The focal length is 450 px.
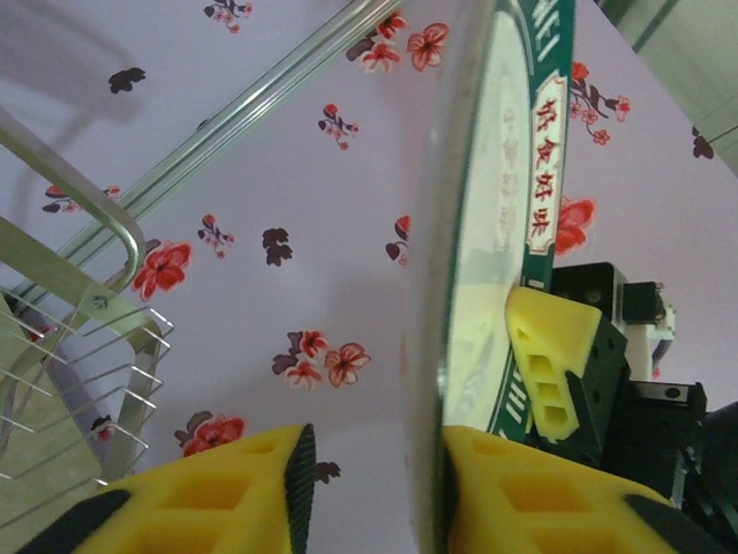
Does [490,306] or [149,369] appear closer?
[490,306]

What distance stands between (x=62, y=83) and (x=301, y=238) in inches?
12.89

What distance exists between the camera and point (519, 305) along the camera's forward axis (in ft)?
0.603

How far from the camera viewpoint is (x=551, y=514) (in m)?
0.058

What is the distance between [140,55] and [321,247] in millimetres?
316

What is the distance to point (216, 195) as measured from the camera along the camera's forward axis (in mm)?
681

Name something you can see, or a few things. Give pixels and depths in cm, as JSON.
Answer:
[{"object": "plate", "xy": [496, 231], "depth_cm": 17.0}]

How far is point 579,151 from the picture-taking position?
1.953 feet

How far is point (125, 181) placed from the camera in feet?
2.145

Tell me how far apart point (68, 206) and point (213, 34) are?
12.42 inches

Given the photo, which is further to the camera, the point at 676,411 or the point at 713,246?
the point at 713,246

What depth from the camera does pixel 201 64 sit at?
0.548 m

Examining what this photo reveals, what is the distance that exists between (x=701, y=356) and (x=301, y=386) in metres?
0.535

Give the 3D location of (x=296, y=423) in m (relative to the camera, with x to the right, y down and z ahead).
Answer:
(-0.106, 0.215, 0.664)

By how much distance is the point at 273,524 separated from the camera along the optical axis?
6.0 centimetres

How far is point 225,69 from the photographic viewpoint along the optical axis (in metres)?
0.581

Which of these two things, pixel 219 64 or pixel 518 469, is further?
pixel 219 64

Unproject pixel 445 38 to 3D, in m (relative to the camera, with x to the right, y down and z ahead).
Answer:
(0.106, -0.328, 0.621)
